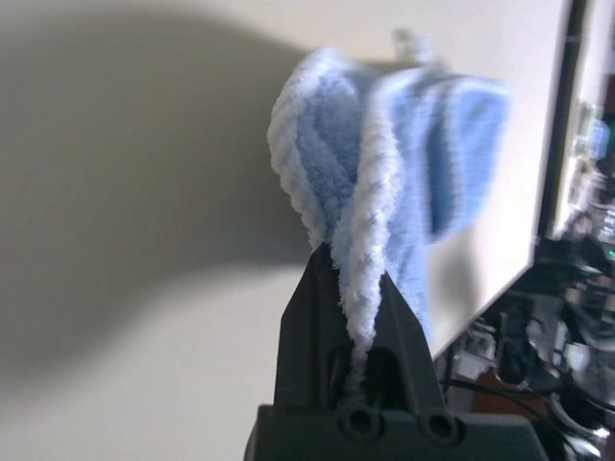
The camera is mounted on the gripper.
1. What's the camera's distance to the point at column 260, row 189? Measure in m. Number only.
0.177
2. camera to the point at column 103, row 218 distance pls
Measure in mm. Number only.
127
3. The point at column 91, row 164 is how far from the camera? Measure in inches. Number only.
4.8
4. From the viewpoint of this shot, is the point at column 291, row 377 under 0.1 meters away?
yes
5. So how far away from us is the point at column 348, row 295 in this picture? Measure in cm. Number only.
9.1
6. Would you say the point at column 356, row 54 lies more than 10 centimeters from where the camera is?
yes
